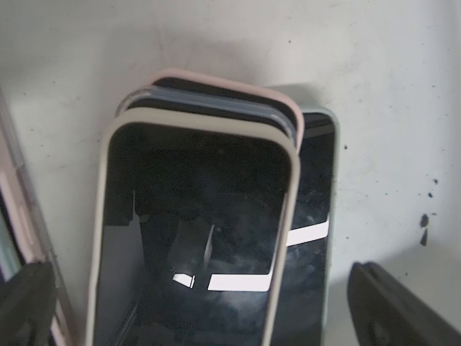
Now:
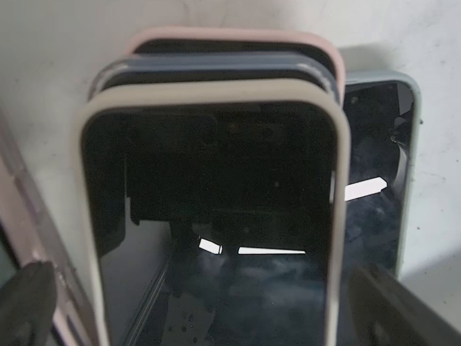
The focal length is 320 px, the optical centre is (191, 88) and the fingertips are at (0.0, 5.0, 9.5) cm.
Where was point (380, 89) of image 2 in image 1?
[310, 119]
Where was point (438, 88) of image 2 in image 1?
[358, 121]
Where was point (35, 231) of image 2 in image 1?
[29, 216]
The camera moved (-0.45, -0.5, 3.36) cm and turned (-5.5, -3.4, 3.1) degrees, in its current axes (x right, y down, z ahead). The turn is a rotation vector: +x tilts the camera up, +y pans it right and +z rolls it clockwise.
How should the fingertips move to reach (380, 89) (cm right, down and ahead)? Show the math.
In image 1: (310, 119)
Lens distortion: small
With the camera's turn undone = (310, 119) rotated by (5.5, 3.4, -3.1) degrees = (332, 81)
Shift in x = 332 - 380 = -48 px
Pixels from centre = 332 - 191 = 141 px
Depth = (focal length * move right - pixels from centre * move ahead) / shift = (320 * (-0.45) - 141 * 3.36) / (-48) = (-144 - 473.76) / (-48) = -617.76 / (-48) = 12.9 cm
Right of the camera = (x - centre x) * depth / focal length = (380 - 191) * 12.9 / 320 = 7.6 cm
Down from the camera = (y - centre y) * depth / focal length = (89 - 88) * 12.9 / 320 = 0.0 cm
From the fingertips = (right, down, depth) - fingertips = (7.6, 0.0, 12.9) - (0.0, 5.0, 9.5) = (7.6, -5.0, 3.4) cm
Is that point where the fingertips would close? no
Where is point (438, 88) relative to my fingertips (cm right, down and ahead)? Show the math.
In image 1: (358, 121)
Lens distortion: small
With the camera's turn undone = (358, 121) rotated by (5.5, 3.4, -3.1) degrees = (383, 81)
Shift in x = 383 - 438 = -55 px
Pixels from centre = 383 - 191 = 192 px
Depth = (focal length * move right - pixels from centre * move ahead) / shift = (320 * (-0.45) - 192 * 3.36) / (-55) = (-144 - 645.12) / (-55) = -789.12 / (-55) = 14.3 cm
Right of the camera = (x - centre x) * depth / focal length = (438 - 191) * 14.3 / 320 = 11.0 cm
Down from the camera = (y - centre y) * depth / focal length = (88 - 88) * 14.3 / 320 = 0.0 cm
From the fingertips = (right, down, depth) - fingertips = (11.0, 0.0, 14.3) - (0.0, 5.0, 9.5) = (11.0, -5.0, 4.8) cm
Is that point where the fingertips would close? no
